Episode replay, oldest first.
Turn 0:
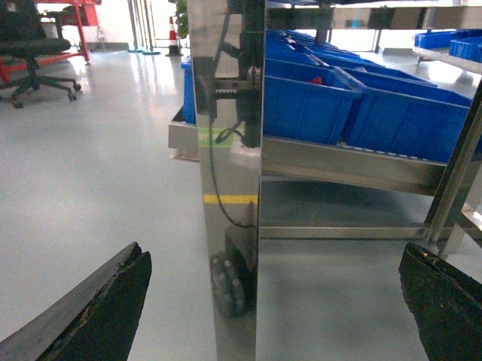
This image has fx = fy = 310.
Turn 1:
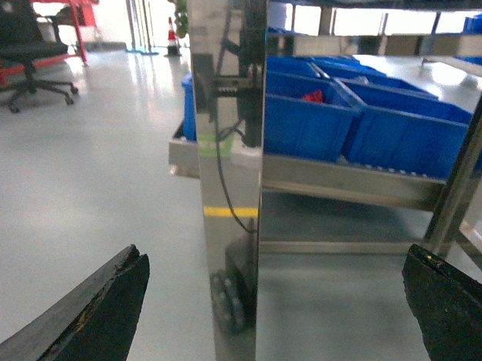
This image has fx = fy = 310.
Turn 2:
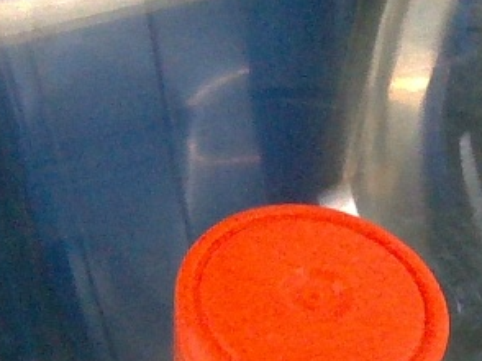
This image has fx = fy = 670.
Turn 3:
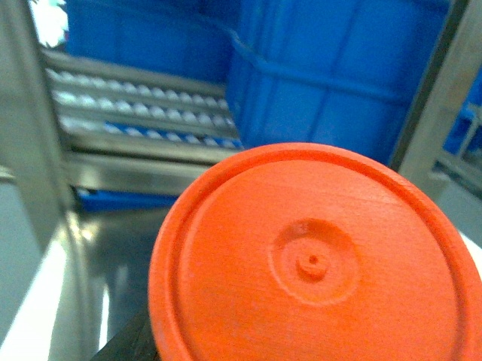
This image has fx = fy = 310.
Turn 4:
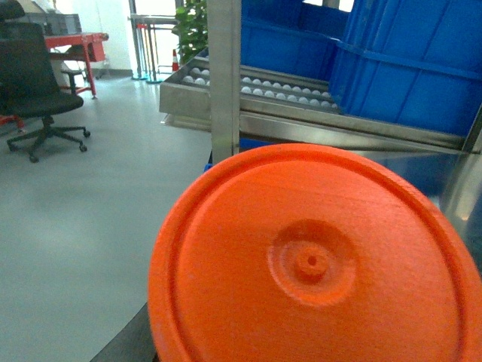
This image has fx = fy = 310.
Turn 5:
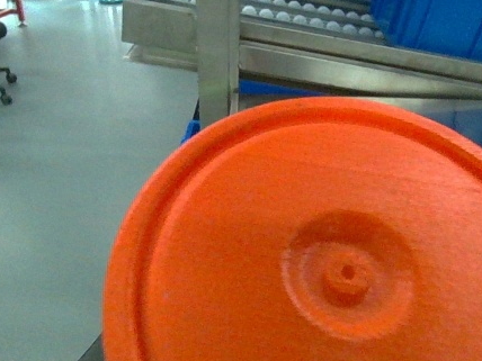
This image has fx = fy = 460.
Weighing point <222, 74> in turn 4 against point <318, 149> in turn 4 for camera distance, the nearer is point <318, 149> in turn 4.
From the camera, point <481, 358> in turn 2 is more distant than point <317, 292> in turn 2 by 4.1 inches.
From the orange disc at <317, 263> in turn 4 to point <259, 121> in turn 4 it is 26.3 inches.
